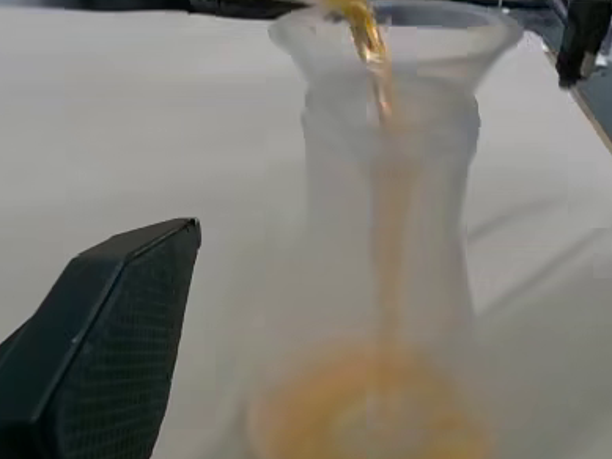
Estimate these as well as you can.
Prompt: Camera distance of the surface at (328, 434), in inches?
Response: 8.3 inches

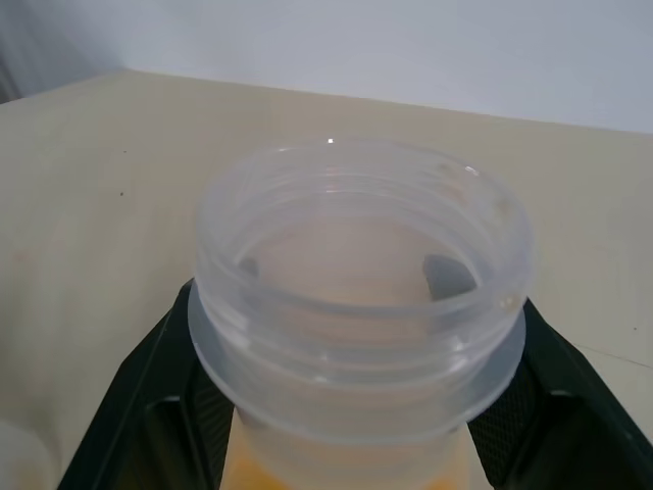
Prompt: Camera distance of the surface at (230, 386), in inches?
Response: 2.5 inches

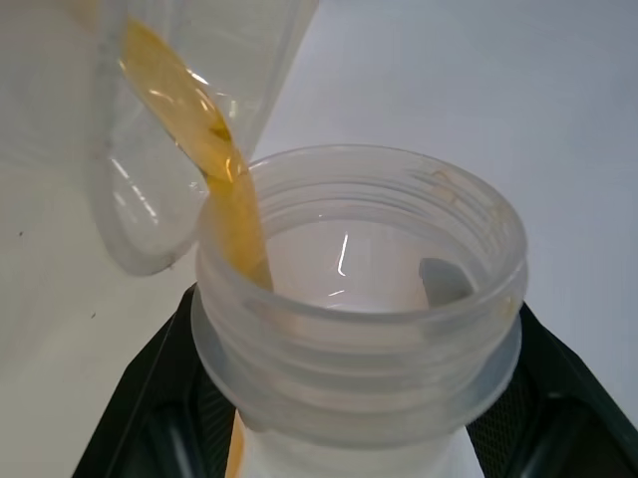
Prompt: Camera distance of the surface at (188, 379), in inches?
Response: 2.4 inches

